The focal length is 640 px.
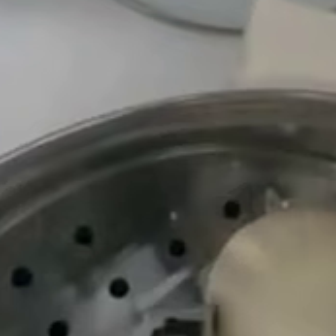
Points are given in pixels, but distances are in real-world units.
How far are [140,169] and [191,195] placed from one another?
24 mm

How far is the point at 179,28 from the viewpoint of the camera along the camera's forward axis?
1.293 ft

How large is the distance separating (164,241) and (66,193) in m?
0.043

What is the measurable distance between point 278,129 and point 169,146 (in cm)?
4.2

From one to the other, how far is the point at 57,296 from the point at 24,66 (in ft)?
0.632

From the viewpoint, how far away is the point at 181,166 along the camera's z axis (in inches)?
9.94

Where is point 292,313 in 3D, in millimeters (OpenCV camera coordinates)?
(45, 52, 225)

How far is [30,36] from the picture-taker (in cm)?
39.3

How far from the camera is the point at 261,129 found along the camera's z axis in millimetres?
239

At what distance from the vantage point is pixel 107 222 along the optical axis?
241 millimetres

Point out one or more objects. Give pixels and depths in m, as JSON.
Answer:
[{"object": "bun", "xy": [304, 299], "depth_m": 0.225}]

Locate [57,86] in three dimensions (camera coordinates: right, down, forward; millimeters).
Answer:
(-62, -47, 389)

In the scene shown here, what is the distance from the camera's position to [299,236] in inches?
9.11

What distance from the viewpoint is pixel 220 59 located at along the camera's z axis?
39.2 cm

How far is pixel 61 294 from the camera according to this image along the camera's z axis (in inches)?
9.23
